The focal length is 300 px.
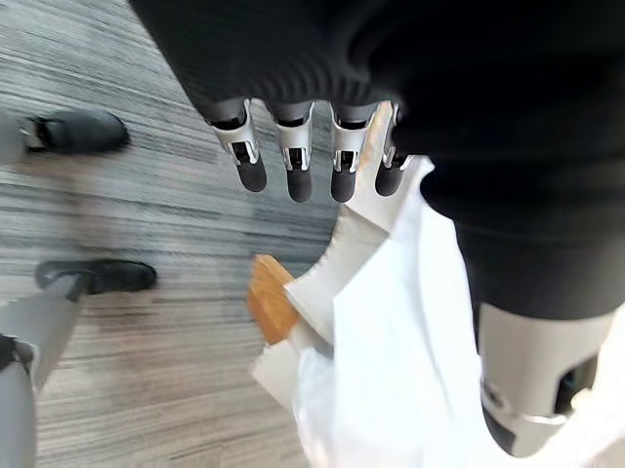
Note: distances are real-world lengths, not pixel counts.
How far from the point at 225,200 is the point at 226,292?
210mm

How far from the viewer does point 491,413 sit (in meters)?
0.077

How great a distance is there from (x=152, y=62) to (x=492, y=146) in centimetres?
61.1

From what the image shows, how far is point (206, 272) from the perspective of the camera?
25.61 inches

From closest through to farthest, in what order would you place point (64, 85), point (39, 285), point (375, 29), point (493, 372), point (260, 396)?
point (375, 29)
point (493, 372)
point (64, 85)
point (39, 285)
point (260, 396)

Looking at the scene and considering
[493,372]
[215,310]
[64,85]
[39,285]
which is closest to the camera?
[493,372]

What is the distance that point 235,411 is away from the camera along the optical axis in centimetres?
82.4

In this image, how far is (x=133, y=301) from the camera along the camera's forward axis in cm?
60.7

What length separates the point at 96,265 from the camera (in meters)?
0.542

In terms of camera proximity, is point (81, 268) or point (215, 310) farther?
point (215, 310)

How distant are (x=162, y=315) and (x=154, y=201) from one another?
0.791 ft

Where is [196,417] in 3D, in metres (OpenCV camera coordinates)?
(-0.309, 0.419, 0.771)

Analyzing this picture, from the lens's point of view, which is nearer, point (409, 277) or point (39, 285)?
point (409, 277)

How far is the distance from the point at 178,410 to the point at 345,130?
32.53 inches

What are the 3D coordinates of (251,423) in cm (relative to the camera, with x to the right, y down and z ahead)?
(-19.2, 48.7, 86.6)

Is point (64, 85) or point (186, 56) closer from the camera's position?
point (186, 56)

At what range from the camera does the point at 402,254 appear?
0.302m

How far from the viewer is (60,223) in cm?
51.5

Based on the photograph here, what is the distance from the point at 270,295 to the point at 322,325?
25.1cm

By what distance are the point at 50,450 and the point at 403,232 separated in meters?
0.849

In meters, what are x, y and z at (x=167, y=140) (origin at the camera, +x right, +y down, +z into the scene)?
(-0.267, -0.195, 0.539)

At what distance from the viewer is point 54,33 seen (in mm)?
440

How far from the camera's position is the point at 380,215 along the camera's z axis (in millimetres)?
354
